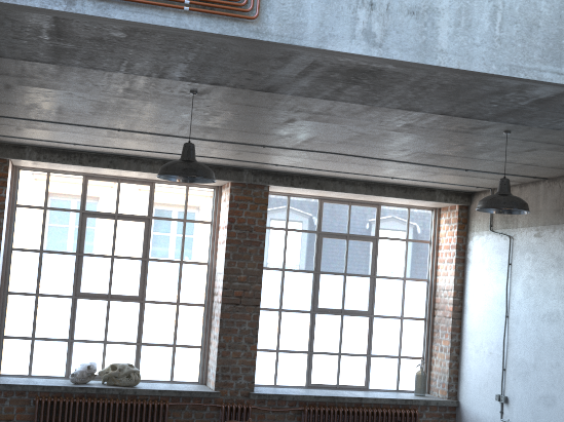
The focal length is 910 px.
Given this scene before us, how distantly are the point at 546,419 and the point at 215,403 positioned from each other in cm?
438

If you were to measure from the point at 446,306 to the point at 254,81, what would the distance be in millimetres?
9131

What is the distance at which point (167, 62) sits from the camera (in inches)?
188

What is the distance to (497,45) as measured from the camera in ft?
14.8

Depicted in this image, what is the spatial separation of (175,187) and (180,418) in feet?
10.8

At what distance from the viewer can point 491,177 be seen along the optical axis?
11.6m

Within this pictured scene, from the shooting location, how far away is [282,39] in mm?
4231

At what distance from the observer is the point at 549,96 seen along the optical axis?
4.86 m

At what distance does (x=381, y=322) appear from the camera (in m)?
13.9

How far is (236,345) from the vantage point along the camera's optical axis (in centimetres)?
1253

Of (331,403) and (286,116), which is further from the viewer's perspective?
(331,403)

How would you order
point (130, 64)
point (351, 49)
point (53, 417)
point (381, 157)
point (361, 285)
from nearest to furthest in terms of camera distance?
1. point (351, 49)
2. point (130, 64)
3. point (381, 157)
4. point (53, 417)
5. point (361, 285)

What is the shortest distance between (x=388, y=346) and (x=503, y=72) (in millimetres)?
9790

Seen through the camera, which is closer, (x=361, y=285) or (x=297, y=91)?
(x=297, y=91)

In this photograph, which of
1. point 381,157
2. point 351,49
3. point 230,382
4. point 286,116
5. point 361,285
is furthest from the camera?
point 361,285

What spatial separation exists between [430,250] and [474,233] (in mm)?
1049

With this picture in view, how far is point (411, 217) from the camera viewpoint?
1410 cm

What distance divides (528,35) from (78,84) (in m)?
4.45

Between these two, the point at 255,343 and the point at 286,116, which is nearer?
the point at 286,116

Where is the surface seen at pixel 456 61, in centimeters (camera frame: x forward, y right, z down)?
(444, 86, -73)

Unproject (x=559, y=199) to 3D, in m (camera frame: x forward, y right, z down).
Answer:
(11.01, 3.39, -0.14)

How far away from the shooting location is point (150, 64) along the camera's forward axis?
15.9 feet

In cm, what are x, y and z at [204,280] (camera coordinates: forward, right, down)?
(1327, -111, 101)
